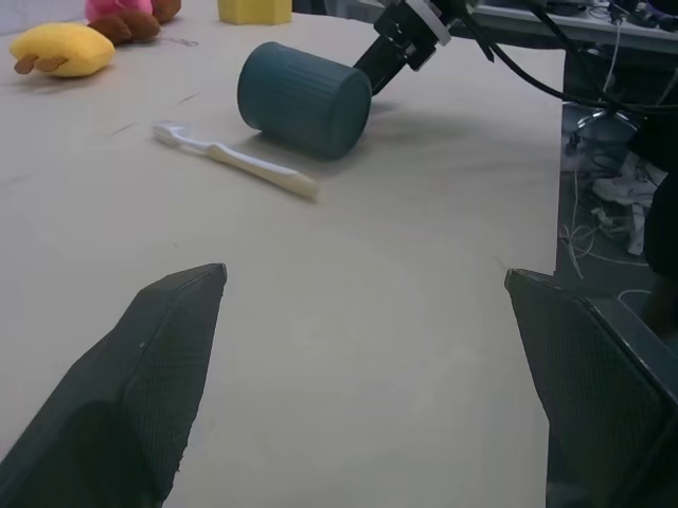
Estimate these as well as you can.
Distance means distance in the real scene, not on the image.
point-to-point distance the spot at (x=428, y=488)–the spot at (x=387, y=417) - 1.1 in.
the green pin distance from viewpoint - Not visible.
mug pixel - (x=304, y=97)
